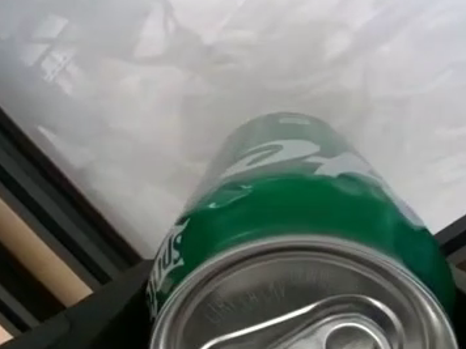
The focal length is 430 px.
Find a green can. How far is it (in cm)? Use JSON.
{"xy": [305, 230], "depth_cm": 7.5}
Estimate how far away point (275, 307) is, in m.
0.08
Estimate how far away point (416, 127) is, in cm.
18.0
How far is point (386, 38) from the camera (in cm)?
17.0
